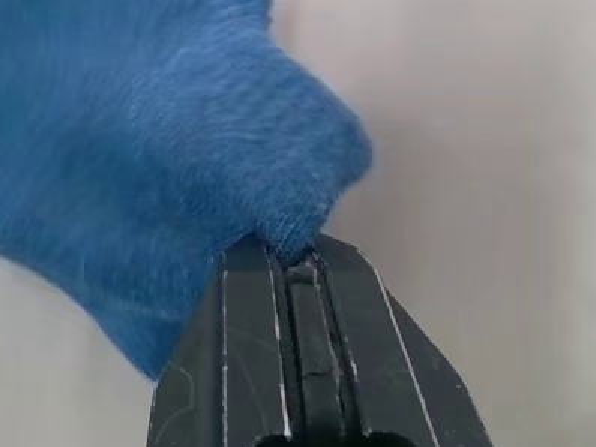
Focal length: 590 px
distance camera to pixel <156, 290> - 109 mm
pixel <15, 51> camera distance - 135 mm
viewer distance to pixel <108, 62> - 131 mm
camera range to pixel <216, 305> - 71 mm
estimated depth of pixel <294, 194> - 88 mm
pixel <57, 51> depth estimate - 135 mm
